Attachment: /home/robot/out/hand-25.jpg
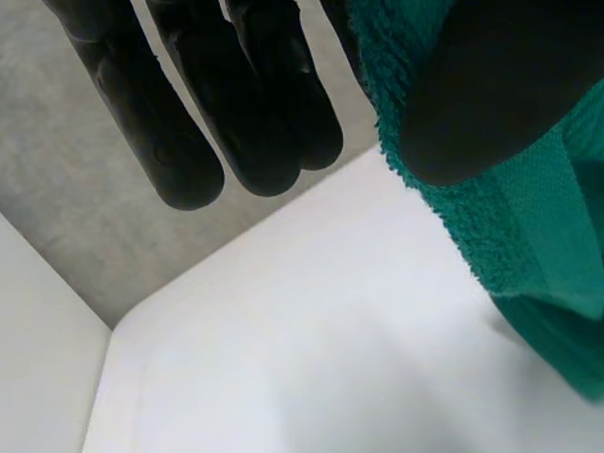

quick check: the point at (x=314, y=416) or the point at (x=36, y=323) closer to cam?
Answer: Going with the point at (x=314, y=416).
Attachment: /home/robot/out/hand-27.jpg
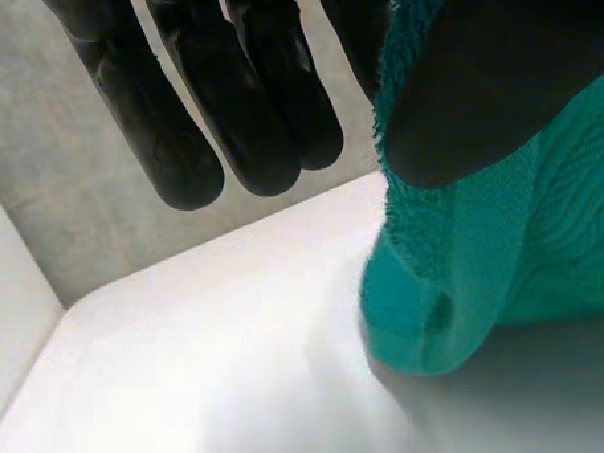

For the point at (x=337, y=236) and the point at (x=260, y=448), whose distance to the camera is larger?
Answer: My answer is the point at (x=337, y=236).
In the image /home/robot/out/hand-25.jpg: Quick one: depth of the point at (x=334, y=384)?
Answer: Looks like 39.2 centimetres.
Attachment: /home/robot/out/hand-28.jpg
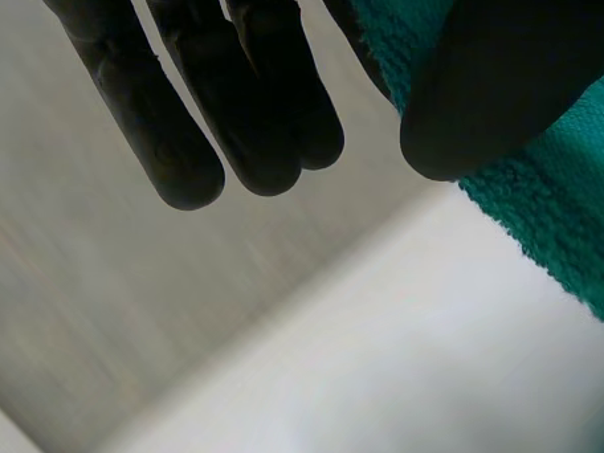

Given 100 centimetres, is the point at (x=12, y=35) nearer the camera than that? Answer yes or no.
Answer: Yes.
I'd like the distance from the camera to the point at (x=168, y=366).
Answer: Close to 52.5 centimetres.
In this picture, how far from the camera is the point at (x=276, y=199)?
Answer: About 51.8 centimetres.
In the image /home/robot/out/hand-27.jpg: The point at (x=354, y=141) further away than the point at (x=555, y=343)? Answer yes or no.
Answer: Yes.
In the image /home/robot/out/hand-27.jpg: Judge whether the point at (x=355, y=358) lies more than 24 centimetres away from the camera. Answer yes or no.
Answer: Yes.
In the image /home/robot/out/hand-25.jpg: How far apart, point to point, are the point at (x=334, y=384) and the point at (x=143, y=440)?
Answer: roughly 19.3 centimetres
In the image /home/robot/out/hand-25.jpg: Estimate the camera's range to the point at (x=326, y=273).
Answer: Somewhere near 52.7 centimetres.
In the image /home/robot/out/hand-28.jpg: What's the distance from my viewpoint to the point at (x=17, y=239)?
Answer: Roughly 48.9 centimetres.
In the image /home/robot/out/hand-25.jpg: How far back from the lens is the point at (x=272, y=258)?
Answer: Estimated at 61.8 centimetres.
